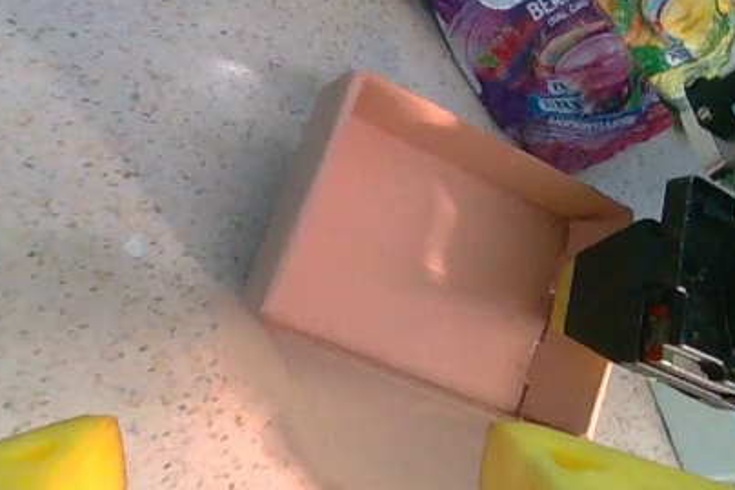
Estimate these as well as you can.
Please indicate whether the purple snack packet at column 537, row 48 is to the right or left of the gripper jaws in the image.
right

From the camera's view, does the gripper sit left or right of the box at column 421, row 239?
left

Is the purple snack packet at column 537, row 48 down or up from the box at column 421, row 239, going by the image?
up

